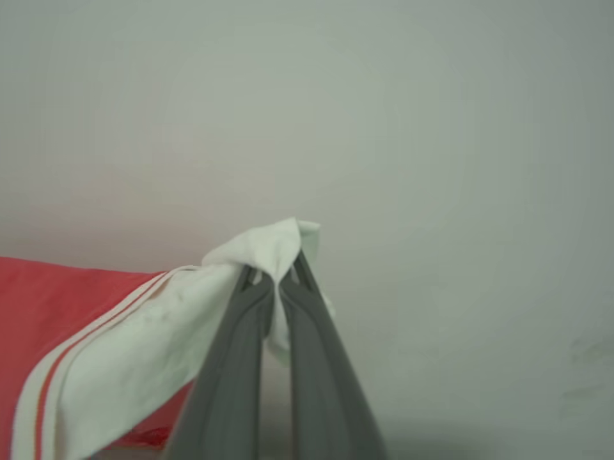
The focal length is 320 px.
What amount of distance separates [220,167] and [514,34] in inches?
9.15

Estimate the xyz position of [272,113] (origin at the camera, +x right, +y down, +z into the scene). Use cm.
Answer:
(-2.6, -9.0, 23.8)

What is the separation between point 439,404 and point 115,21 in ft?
1.723

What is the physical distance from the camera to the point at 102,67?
0.215m

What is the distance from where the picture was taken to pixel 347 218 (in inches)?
11.18

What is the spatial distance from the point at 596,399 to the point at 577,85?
0.404m

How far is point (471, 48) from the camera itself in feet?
0.731

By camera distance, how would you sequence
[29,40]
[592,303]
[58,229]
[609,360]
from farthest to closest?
[609,360], [592,303], [58,229], [29,40]

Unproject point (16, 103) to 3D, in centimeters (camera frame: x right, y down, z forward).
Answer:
(-23.7, -10.4, 22.3)

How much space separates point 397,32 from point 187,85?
0.507ft

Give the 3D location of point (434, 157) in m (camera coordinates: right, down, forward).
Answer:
(0.102, -0.059, 0.260)

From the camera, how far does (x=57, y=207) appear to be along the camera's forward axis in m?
0.269

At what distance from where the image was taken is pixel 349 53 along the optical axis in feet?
0.724

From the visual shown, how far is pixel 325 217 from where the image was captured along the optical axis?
28.3 centimetres

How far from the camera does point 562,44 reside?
0.223m

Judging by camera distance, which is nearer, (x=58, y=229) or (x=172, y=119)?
(x=172, y=119)

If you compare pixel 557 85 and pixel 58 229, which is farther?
pixel 58 229

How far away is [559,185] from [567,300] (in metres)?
0.135

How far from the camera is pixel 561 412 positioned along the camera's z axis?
0.424 metres

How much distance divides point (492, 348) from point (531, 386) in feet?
0.306

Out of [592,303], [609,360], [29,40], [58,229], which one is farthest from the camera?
[609,360]

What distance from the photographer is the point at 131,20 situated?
0.202m

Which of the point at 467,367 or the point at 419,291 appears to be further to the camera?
the point at 467,367
